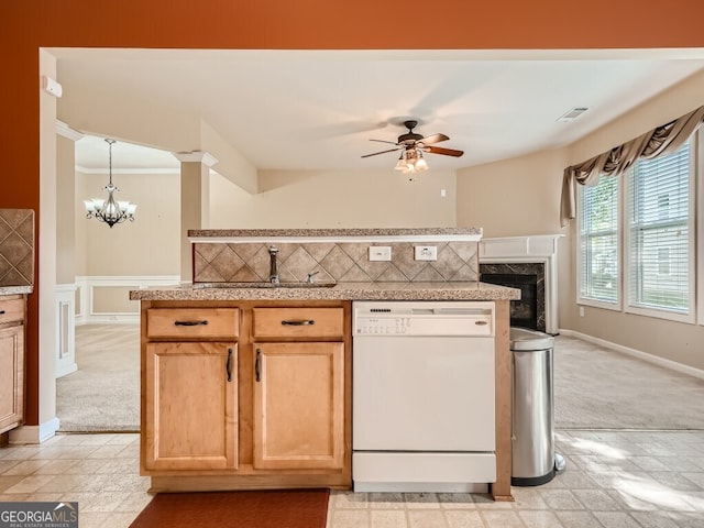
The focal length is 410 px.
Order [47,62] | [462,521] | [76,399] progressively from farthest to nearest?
[76,399], [47,62], [462,521]

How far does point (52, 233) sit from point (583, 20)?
3.46 metres

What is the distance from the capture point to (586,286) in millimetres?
5703

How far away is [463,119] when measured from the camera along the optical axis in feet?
16.1

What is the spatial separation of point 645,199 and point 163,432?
5197mm

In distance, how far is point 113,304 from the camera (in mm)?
7426

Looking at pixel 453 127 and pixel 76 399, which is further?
pixel 453 127

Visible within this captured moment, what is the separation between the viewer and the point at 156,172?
7547 mm

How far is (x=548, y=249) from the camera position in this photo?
5992 millimetres

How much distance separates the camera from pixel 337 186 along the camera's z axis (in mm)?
7477

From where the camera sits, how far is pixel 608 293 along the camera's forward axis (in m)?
5.23

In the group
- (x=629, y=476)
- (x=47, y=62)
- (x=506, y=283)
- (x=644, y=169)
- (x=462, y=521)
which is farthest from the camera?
(x=506, y=283)

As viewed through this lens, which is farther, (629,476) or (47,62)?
(47,62)

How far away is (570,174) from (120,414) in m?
5.98

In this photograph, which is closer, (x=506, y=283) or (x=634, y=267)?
(x=634, y=267)

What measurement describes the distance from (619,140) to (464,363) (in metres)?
4.58

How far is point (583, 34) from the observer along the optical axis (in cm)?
238

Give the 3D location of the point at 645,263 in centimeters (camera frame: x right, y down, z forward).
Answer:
(331, -1, 462)

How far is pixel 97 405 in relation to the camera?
309cm

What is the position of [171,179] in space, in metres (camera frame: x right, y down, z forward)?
(-3.36, -1.56, 7.61)

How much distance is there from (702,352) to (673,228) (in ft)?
4.10

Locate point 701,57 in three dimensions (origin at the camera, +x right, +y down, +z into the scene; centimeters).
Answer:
(207, -122, 243)

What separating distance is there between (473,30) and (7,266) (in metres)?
3.09
